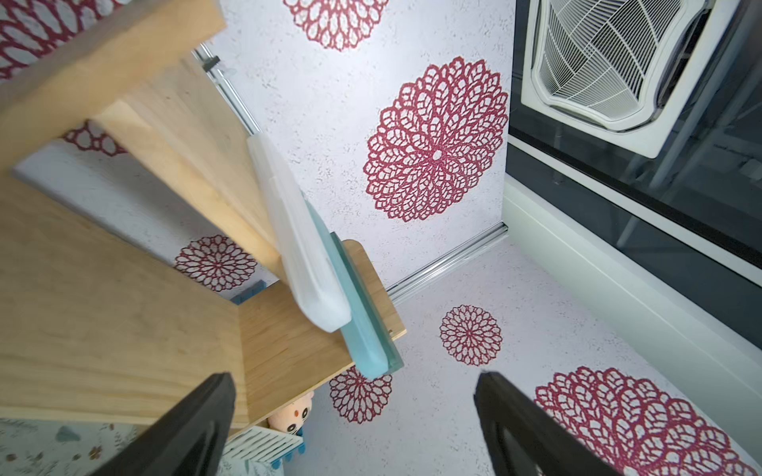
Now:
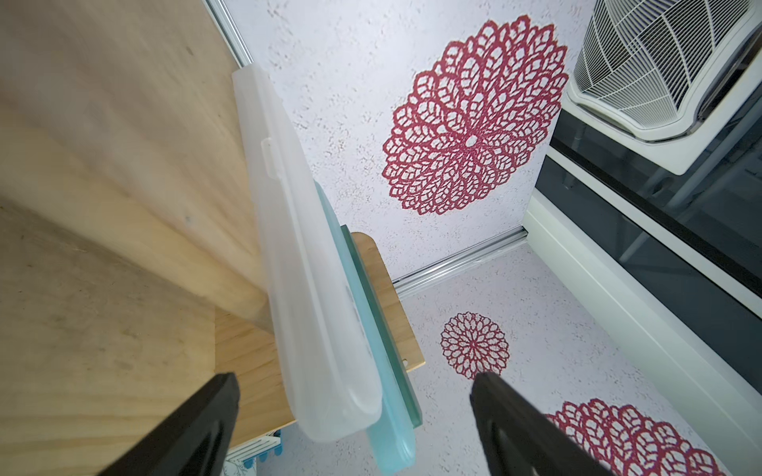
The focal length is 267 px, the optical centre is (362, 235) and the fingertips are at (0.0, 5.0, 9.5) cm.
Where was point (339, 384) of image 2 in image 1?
[319, 291]
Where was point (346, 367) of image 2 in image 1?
[322, 284]
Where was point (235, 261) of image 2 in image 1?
[265, 236]
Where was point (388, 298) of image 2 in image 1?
[375, 286]
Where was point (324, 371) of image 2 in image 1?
[314, 286]
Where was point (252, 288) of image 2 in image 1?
[273, 251]
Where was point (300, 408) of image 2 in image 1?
[301, 304]
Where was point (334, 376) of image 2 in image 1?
[316, 288]
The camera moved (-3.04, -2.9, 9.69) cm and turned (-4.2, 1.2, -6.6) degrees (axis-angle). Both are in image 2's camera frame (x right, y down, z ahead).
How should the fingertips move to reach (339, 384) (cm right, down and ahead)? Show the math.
Match in image 1: (319, 291)
Lens distortion: small
Without the rotation = (319, 291) rotated by (4.2, -1.2, 6.6) degrees = (309, 265)
Parallax in y = 265 - 384 = -119 px
Pixels from centre = 265 - 235 = 30 px
Depth = (focal length * move down - pixels from centre * move ahead) / parallax = (267 * (-2.9) - 30 * 9.69) / (-119) = (-774.3 - 290.7) / (-119) = -1065 / (-119) = 8.9 cm
Right of the camera: about -0.8 cm
Down from the camera: about 4.7 cm
Offset = (right, down, depth) - fingertips = (-0.8, 4.7, 8.9) - (0.0, 5.0, 9.5) = (-0.8, -0.3, -0.6) cm
Between the fingers? yes
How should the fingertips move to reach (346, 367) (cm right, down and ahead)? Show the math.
Match in image 1: (322, 284)
Lens distortion: small
Without the rotation = (322, 284) rotated by (4.2, -1.2, 6.6) degrees = (312, 259)
Parallax in y = 259 - 367 = -108 px
Pixels from centre = 259 - 235 = 24 px
Depth = (focal length * move down - pixels from centre * move ahead) / parallax = (267 * (-2.9) - 24 * 9.69) / (-108) = (-774.3 - 232.56) / (-108) = -1006.86 / (-108) = 9.3 cm
Right of the camera: about -0.6 cm
Down from the camera: about 4.3 cm
Offset = (right, down, depth) - fingertips = (-0.6, 4.3, 9.3) - (0.0, 5.0, 9.5) = (-0.6, -0.7, -0.2) cm
Between the fingers? yes
